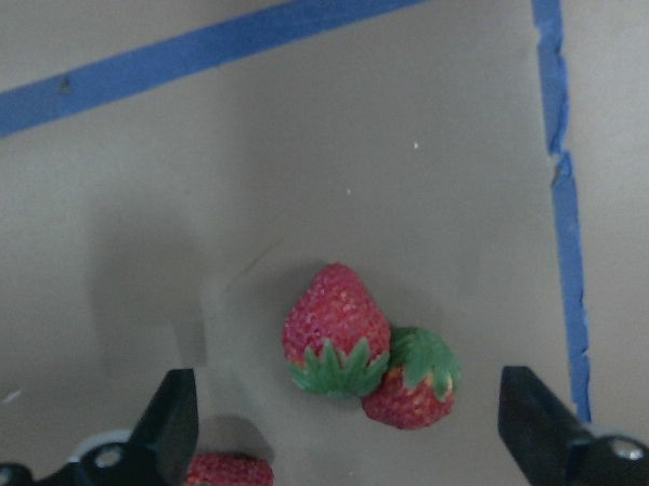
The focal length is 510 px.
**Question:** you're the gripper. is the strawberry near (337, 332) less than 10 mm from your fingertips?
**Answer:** no

